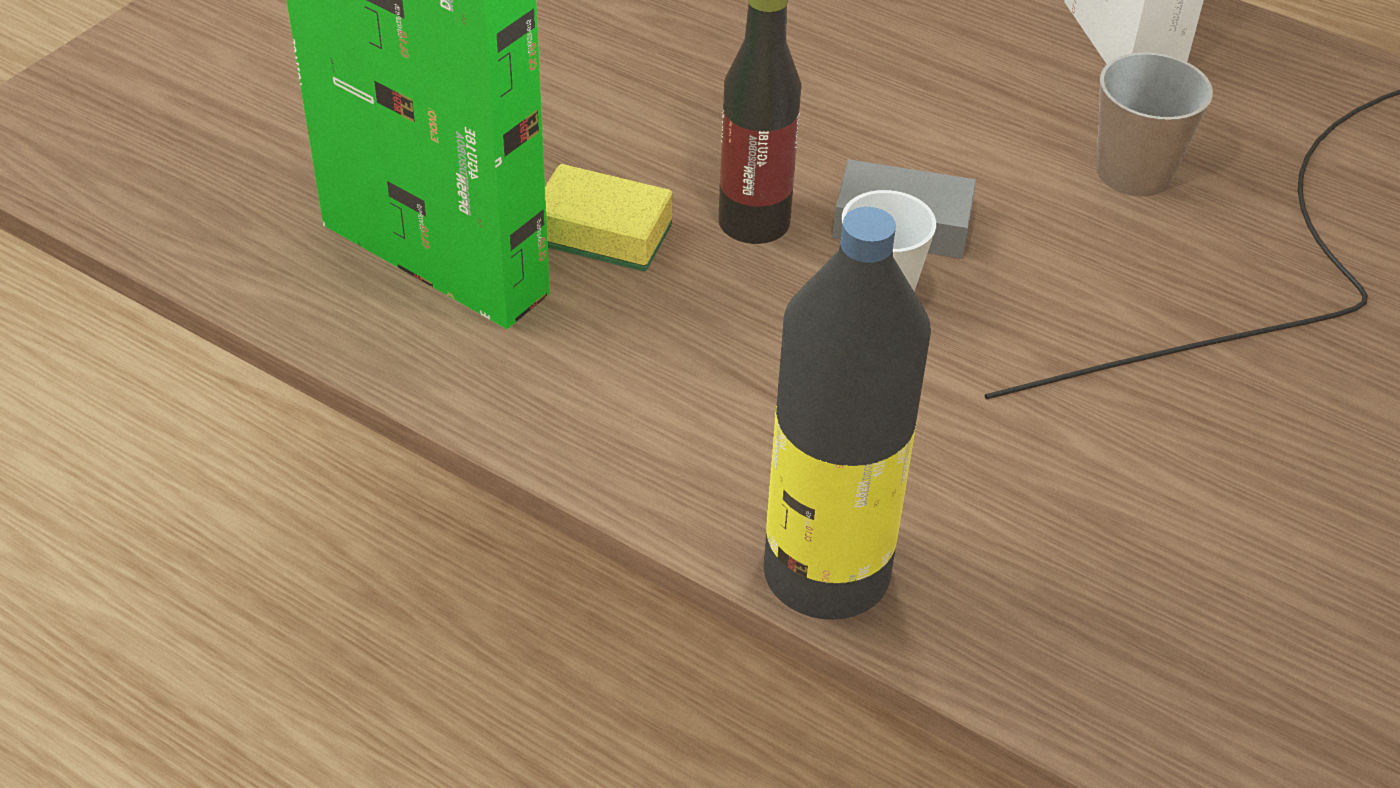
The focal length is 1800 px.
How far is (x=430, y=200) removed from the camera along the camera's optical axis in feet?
4.450

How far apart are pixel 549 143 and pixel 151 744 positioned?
0.826m

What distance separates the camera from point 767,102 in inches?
54.06

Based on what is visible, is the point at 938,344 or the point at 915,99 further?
the point at 915,99

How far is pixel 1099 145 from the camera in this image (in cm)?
152.5

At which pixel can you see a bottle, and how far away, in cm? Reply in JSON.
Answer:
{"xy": [845, 425], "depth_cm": 107.4}

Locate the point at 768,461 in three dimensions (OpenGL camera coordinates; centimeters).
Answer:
(5.0, -4.9, -130.8)

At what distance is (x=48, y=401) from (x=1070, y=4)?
134.5 cm

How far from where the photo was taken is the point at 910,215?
1400 millimetres

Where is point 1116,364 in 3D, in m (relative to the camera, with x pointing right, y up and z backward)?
(0.319, 0.023, -1.382)

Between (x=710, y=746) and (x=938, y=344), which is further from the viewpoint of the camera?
(x=710, y=746)

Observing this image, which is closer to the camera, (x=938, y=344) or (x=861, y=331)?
(x=861, y=331)

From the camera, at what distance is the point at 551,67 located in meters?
1.635

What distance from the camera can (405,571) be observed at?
2088 mm

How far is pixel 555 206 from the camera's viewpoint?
1444 mm

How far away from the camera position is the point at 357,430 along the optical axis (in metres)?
2.240

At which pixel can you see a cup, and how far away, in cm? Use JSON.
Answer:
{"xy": [1143, 139], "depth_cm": 147.5}

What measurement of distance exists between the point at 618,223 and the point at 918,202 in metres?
0.237

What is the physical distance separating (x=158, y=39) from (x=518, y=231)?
514 millimetres
